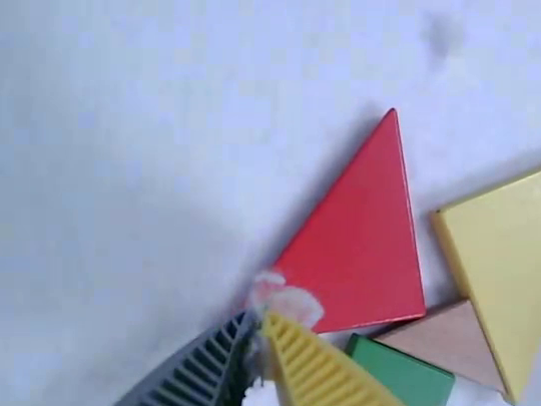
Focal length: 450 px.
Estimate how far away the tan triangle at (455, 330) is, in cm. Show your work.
True size: about 2.3 cm
Edges: (440, 366), (468, 300)
Size in the image = sqrt((468 - 440)^2 + (366 - 300)^2) = 72 px
Distance from the camera = focal length * true size / size in the image = 450 * 2.3 / 72 = 14.4 cm
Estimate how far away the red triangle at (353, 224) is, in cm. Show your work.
True size: about 3.7 cm
Edges: (295, 233), (411, 216)
Size in the image = sqrt((411 - 295)^2 + (233 - 216)^2) = 117 px
Distance from the camera = focal length * true size / size in the image = 450 * 3.7 / 117 = 14.2 cm
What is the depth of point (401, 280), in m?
0.142
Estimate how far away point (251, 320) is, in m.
0.119
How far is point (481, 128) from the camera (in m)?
0.154
